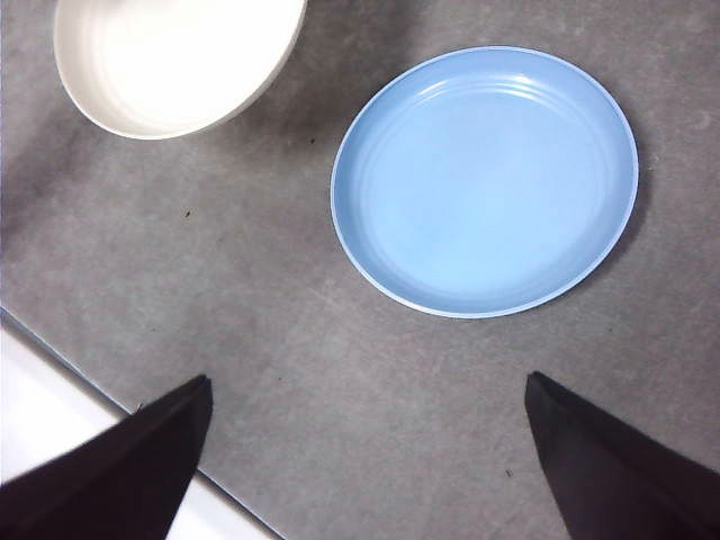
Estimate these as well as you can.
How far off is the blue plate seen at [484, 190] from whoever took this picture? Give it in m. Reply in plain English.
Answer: Along the camera's viewing axis, the blue plate seen at [484, 190] is 0.354 m out.
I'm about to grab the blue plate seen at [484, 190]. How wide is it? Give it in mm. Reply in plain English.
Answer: In reality, the blue plate seen at [484, 190] is 197 mm wide.
